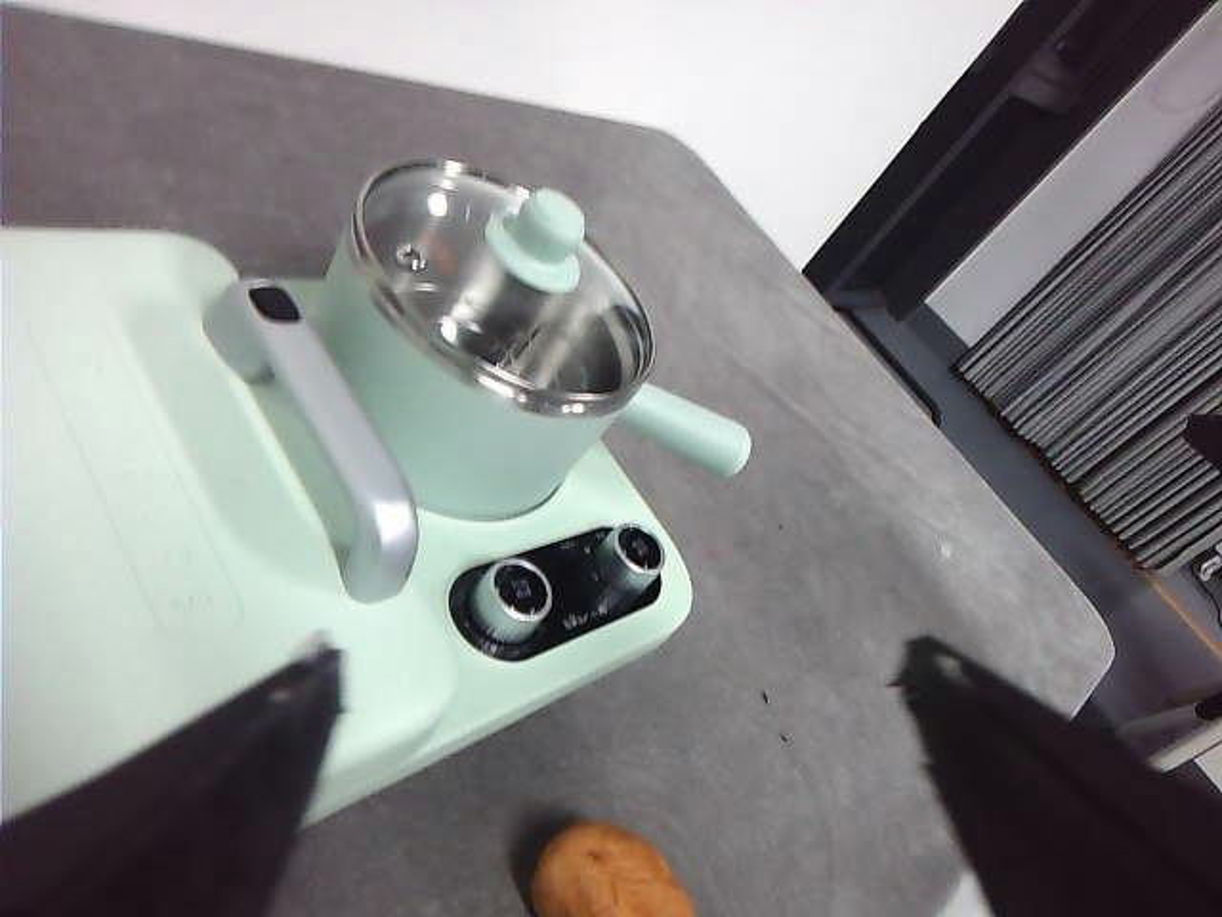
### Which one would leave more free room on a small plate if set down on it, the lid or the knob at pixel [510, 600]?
The knob.

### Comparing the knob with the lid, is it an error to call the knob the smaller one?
No.

